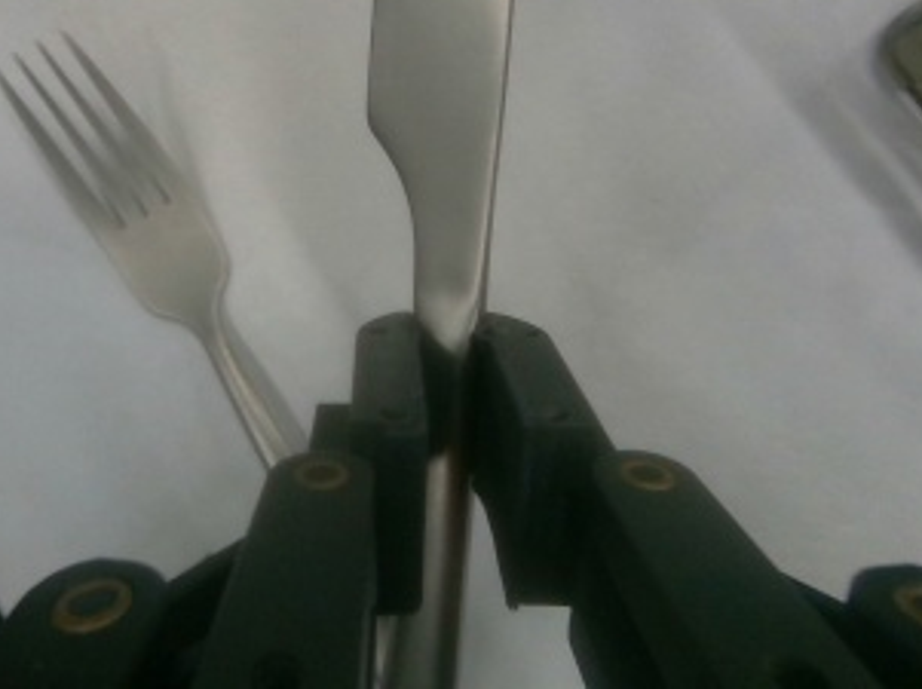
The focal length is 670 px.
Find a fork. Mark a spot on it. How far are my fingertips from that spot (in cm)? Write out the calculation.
Where the fingertips would meet: pixel (440, 360), depth ≈ 11.2 cm
Fork: pixel (139, 206), depth ≈ 15.7 cm
Forward = object depth − fingertip depth = 15.7 − 11.2 = 4.5 cm
Right of the fingertips ≈ -6.7 cm
Down from the fingertips ≈ -3.4 cm
Total distance = √(forward² + right² + down²) = √(4.5² + (-6.7)² + (-3.4)²) = 8.8 cm
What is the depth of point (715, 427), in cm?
15.1
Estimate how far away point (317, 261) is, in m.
0.156
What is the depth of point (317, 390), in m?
0.153
